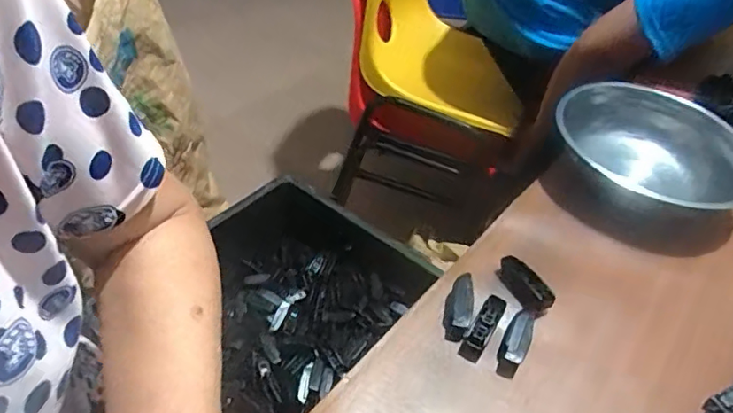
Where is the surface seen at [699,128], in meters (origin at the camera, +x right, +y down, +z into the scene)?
(0.386, -0.090, 0.634)

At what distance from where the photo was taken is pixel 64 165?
0.868 ft

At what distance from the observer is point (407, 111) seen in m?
1.067

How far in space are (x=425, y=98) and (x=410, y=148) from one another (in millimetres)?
104

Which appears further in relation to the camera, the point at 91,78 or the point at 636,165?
the point at 636,165

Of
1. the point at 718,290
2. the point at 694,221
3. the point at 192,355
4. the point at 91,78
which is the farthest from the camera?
the point at 694,221

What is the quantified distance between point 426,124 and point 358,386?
0.741 meters

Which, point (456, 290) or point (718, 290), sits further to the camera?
point (718, 290)

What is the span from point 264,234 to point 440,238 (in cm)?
39.0

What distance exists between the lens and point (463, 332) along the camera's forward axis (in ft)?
1.418

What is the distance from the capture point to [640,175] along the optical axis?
0.630m

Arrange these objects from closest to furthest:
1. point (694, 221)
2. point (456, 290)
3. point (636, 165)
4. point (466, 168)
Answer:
point (456, 290) → point (694, 221) → point (636, 165) → point (466, 168)

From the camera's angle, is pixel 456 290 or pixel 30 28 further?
pixel 456 290

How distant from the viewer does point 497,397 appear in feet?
1.331

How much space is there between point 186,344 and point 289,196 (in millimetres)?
693

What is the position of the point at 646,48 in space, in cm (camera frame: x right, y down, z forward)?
(44.1, -24.9, 86.1)

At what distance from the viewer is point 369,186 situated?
1.167 metres

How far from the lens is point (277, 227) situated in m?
0.982

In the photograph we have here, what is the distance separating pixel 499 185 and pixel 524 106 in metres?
0.182

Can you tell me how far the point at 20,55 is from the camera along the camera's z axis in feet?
0.748

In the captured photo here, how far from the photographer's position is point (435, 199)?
3.706ft

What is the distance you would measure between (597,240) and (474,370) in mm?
204

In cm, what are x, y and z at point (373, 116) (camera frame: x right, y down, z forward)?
(1.3, -18.2, 111.1)
